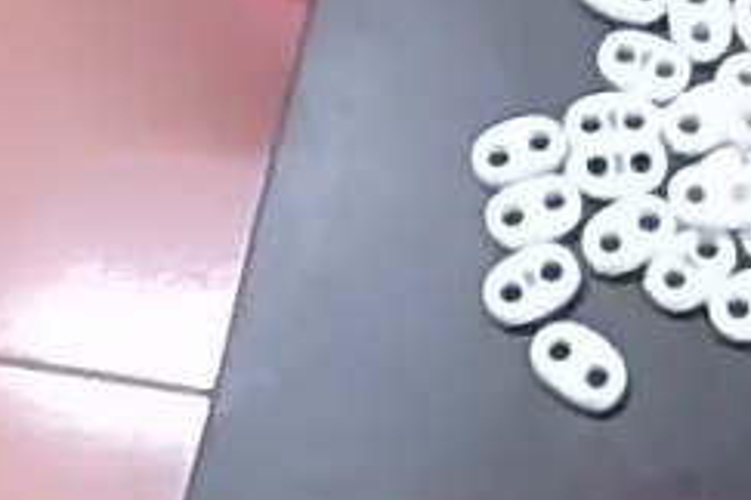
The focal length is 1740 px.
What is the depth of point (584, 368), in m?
0.39
